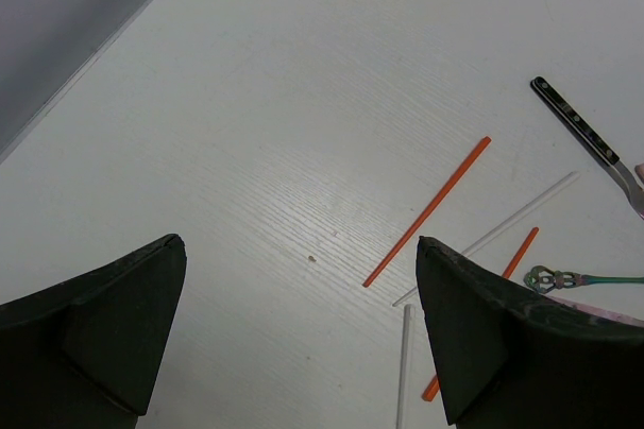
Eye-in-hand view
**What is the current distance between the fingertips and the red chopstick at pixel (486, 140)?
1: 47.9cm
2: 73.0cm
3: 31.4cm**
3

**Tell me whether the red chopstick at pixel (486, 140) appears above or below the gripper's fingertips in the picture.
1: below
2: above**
2

